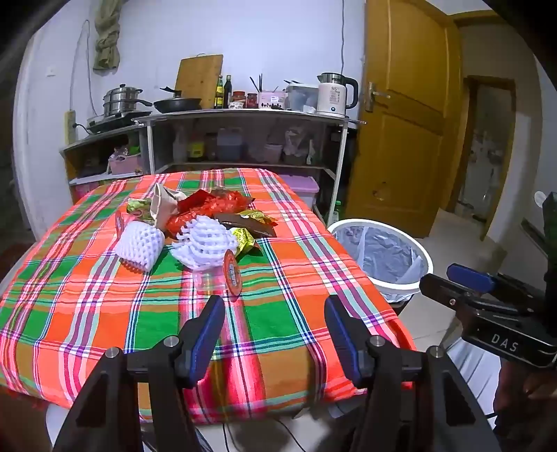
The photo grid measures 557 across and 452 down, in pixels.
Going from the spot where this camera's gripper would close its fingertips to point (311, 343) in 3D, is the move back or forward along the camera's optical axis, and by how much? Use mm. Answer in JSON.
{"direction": "forward", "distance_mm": 38}

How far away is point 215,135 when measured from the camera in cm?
118.3

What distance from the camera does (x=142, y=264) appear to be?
0.703 ft

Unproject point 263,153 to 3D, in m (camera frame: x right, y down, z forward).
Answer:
(-0.077, -0.551, 1.239)

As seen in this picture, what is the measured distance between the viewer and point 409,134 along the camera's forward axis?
0.999m

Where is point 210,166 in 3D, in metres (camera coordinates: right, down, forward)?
(-0.433, -0.509, 1.300)

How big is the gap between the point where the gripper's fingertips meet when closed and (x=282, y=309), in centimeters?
7.8

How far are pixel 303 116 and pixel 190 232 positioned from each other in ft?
3.017

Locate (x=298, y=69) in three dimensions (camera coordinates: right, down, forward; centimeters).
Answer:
(14.4, -114.3, 105.3)

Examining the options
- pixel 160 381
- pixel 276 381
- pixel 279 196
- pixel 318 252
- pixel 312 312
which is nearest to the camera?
pixel 160 381

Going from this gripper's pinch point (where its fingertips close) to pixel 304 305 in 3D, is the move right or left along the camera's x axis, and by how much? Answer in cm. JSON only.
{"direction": "right", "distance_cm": 2.9}

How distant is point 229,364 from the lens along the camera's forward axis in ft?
0.481

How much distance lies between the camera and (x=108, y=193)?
0.450 metres

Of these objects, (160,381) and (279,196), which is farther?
(279,196)

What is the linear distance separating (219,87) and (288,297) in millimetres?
1402

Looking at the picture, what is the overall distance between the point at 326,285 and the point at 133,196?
18.50 inches

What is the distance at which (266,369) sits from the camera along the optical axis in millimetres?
147

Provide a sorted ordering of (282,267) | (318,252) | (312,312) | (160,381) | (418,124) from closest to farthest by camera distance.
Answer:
(160,381)
(312,312)
(282,267)
(318,252)
(418,124)

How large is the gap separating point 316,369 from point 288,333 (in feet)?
0.139

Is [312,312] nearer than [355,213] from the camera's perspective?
Yes

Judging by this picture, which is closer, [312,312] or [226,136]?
[312,312]

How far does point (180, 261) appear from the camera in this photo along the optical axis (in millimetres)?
224

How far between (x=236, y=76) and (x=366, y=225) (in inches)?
50.52

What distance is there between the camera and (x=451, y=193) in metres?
2.039

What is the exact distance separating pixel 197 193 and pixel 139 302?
173 millimetres

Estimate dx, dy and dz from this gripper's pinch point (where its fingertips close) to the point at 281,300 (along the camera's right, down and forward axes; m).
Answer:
(0.006, 0.024, 0.081)

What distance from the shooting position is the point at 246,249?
270mm
